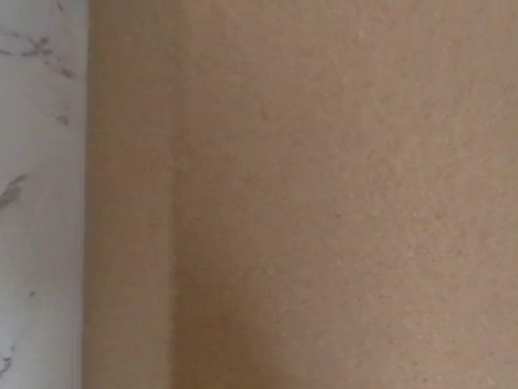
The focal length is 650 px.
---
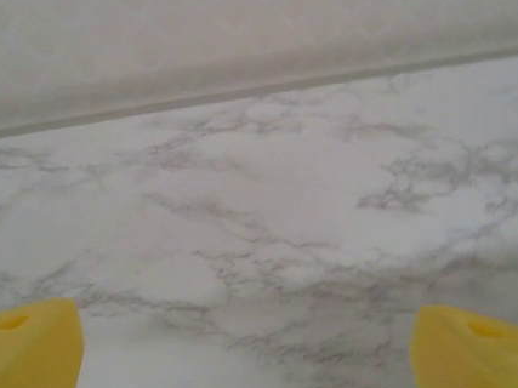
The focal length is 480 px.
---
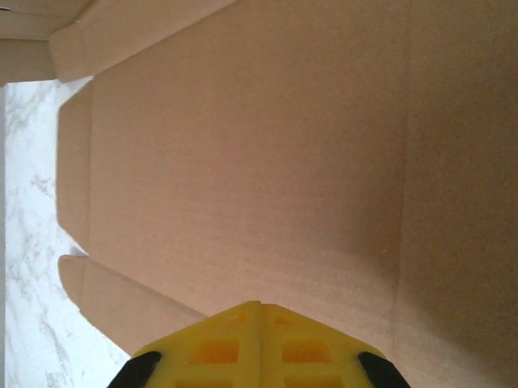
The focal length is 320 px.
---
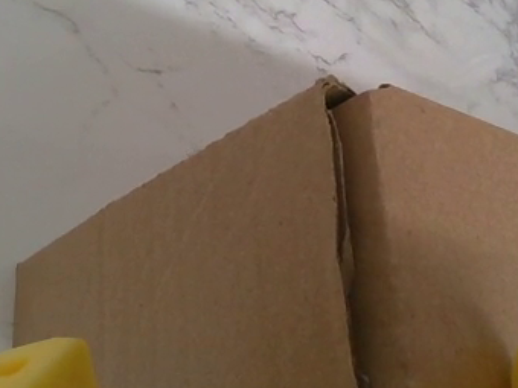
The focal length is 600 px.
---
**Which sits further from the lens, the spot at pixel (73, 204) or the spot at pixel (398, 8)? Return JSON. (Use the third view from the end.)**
{"value": "spot at pixel (398, 8)"}

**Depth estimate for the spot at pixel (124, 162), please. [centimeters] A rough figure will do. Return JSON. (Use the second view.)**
{"value_cm": 47}

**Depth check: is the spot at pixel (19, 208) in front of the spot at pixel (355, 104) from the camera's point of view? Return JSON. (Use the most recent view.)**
{"value": false}

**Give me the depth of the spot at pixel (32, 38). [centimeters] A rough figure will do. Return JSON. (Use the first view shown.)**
{"value_cm": 13}

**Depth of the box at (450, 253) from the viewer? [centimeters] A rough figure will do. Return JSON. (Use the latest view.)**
{"value_cm": 9}

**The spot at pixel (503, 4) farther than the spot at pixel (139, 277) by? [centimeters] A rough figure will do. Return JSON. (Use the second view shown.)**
{"value_cm": 16}

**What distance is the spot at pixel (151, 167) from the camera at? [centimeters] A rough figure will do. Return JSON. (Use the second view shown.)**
{"value_cm": 47}

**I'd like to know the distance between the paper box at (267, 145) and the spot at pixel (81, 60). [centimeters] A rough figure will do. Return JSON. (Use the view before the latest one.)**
{"value_cm": 24}

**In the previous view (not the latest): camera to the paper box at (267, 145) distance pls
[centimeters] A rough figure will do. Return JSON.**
{"value_cm": 15}

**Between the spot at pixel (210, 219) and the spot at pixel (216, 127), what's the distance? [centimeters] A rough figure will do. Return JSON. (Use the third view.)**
{"value_cm": 5}

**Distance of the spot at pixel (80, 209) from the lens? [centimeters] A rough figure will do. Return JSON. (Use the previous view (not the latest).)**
{"value_cm": 30}

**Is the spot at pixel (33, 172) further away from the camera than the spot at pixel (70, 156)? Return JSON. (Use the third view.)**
{"value": true}

